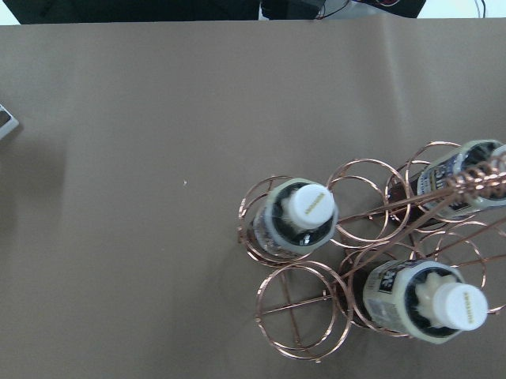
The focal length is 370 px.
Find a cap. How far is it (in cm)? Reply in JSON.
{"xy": [459, 304], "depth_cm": 27.1}
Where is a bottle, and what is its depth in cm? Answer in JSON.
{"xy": [296, 221], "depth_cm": 28.6}
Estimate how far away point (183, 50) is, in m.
0.546
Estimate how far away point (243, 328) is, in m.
0.441
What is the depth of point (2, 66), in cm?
52.6
